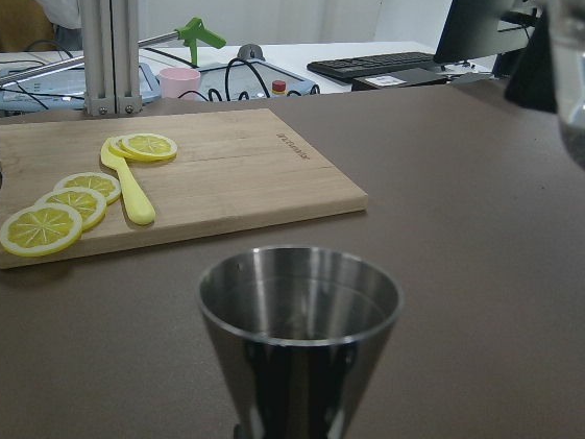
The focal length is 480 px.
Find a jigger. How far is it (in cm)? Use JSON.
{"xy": [300, 318], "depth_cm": 13.4}
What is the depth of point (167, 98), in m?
0.68
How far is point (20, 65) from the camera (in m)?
1.08
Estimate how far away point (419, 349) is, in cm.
32.7
